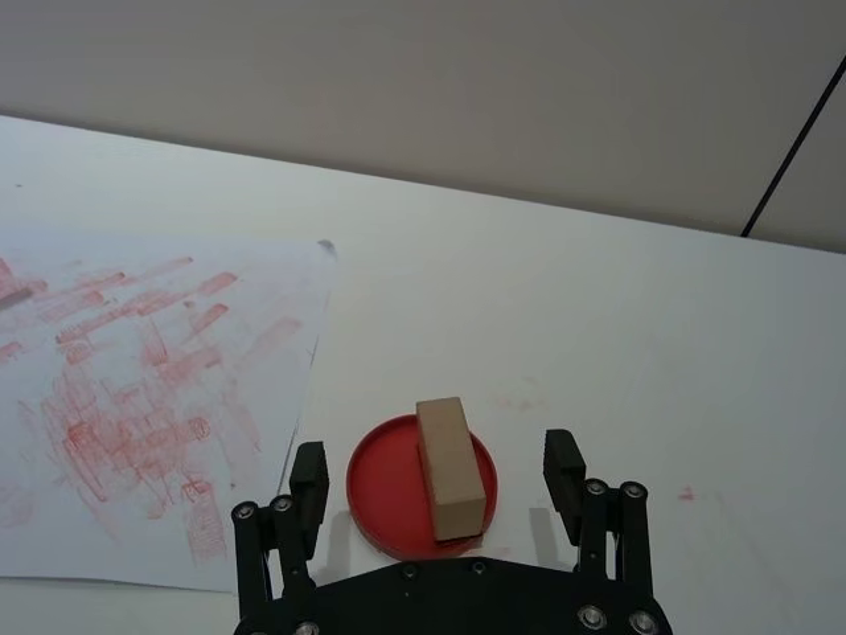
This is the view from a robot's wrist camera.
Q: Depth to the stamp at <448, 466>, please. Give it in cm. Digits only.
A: 19.5
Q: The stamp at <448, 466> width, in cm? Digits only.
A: 2.0
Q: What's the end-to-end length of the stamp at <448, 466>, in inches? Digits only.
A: 2.1
